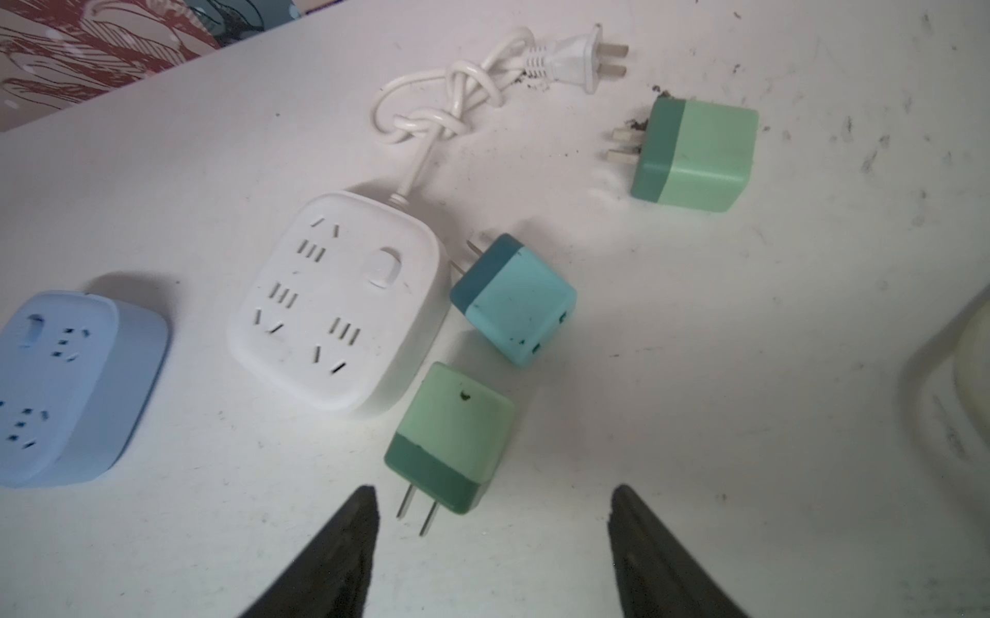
(1) If a crop mistakenly cut the white socket cube at pixel (x=338, y=305) out of the photo, which half was kept, left or right?
Solution: right
(2) Wedging a spacer between the white socket cube at pixel (x=338, y=305) and the teal plug at pixel (x=514, y=299), should it be placed just right or left of the white socket cube at pixel (x=338, y=305) in the image?
Solution: right
(3) Rotate this image 180 degrees: would the green two-pin plug at pixel (x=452, y=438) then appear lower than the teal plug at pixel (x=514, y=299)?
Solution: no
